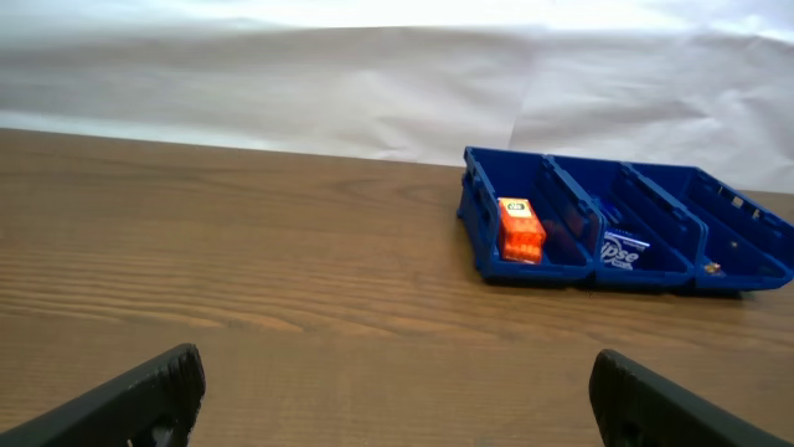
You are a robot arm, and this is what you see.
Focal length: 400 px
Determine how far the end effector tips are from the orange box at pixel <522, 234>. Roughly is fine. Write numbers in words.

Thirty-three centimetres

